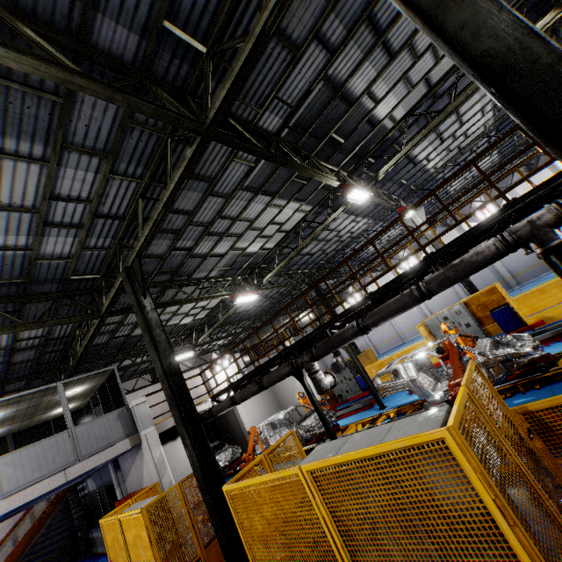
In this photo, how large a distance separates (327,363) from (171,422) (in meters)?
30.4

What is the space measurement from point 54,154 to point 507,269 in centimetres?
3326

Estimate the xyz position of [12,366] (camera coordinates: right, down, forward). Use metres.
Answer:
(-11.58, 3.70, 12.13)

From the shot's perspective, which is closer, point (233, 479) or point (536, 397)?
point (233, 479)

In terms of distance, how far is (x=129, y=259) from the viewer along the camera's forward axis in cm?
800

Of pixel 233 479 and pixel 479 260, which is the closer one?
pixel 233 479

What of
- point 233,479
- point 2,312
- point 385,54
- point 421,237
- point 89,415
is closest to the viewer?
point 233,479

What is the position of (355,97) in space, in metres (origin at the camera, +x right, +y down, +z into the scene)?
(2.18, -5.40, 8.24)

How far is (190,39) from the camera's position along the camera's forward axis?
500 cm

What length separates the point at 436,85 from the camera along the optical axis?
946cm

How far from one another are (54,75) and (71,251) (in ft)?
18.6

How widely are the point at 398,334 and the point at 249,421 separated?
21.9 meters

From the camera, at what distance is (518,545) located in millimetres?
2248

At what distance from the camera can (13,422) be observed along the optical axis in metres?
12.1

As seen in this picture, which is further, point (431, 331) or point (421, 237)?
point (421, 237)

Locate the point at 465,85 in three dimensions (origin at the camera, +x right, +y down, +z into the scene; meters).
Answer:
(6.89, -7.28, 10.47)

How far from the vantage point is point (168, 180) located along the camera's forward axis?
6496 millimetres

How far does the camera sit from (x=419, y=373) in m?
10.4

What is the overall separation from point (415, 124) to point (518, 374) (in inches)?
372

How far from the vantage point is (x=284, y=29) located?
5.70 meters

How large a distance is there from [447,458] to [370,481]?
0.88 m

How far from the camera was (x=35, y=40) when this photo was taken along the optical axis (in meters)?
3.77

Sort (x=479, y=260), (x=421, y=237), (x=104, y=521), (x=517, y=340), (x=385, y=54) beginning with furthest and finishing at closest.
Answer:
(x=421, y=237)
(x=104, y=521)
(x=517, y=340)
(x=385, y=54)
(x=479, y=260)
